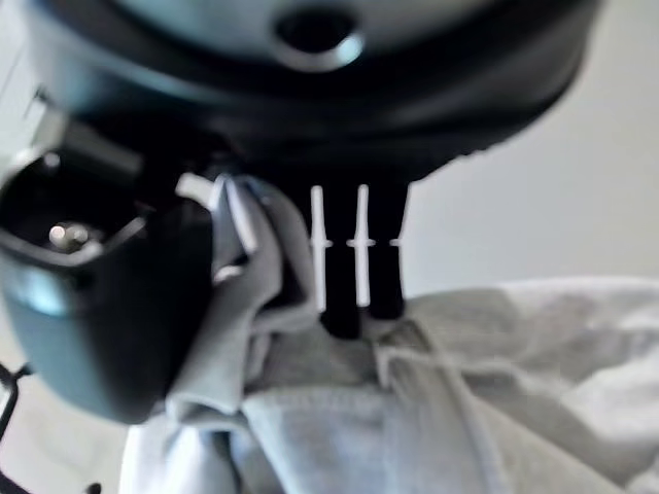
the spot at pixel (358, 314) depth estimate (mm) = 94
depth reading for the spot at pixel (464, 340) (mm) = 133
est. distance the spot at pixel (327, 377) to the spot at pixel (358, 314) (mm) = 21
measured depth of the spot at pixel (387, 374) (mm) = 86
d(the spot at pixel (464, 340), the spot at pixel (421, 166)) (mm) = 88
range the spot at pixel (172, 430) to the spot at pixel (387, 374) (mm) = 67
